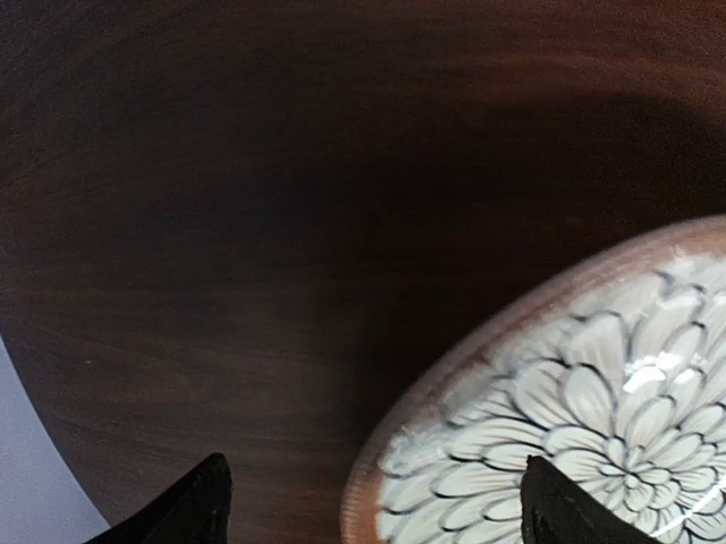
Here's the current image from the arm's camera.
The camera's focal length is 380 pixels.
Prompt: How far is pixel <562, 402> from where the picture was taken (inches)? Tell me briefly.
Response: The camera is separated from pixel <562, 402> by 4.2 in.

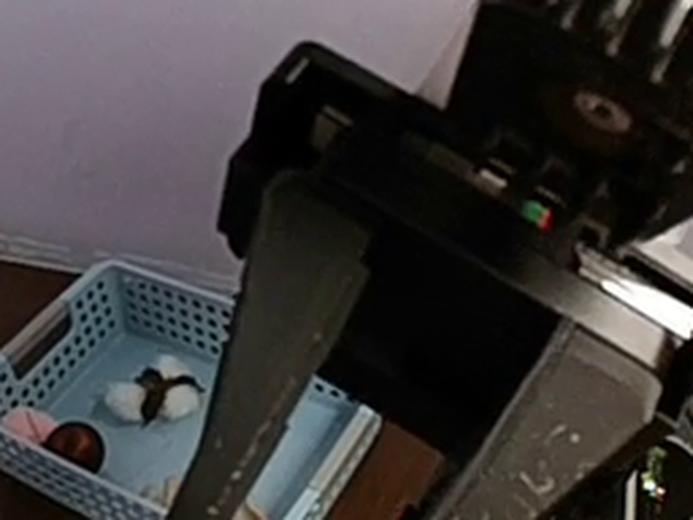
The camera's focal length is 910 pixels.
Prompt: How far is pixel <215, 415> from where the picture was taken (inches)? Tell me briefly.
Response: The camera is separated from pixel <215, 415> by 5.7 in.

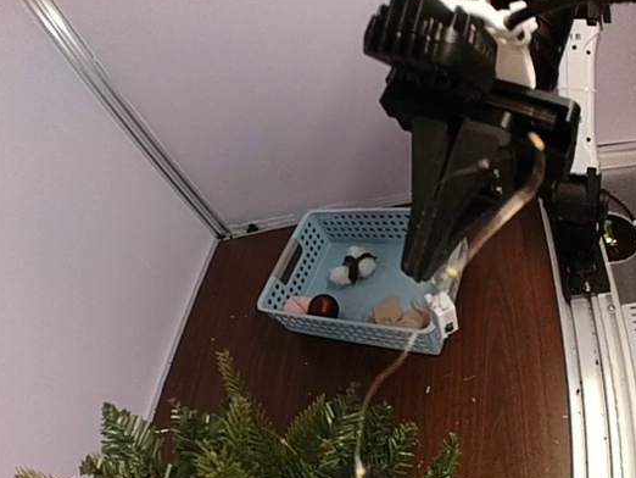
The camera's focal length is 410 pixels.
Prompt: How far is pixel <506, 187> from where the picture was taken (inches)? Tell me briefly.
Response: The camera is separated from pixel <506, 187> by 7.6 in.

